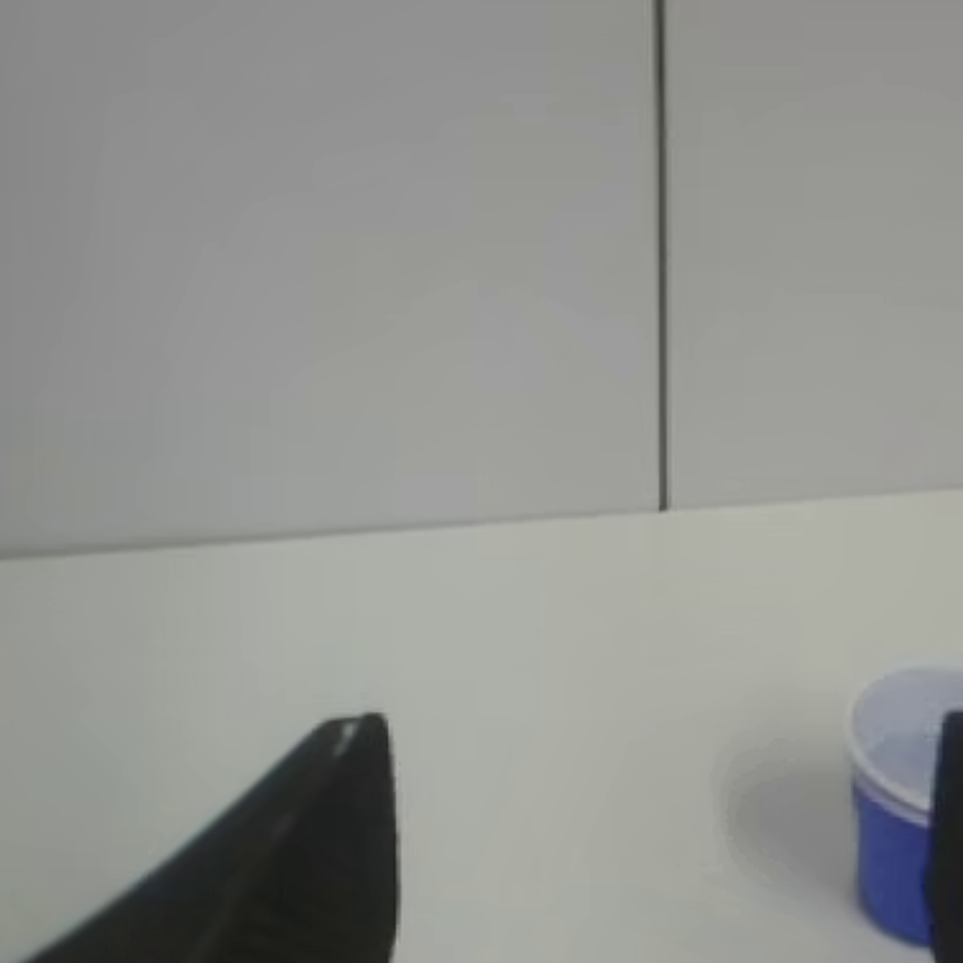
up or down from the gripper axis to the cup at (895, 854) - down
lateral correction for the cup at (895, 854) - right
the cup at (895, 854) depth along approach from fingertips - 10 in
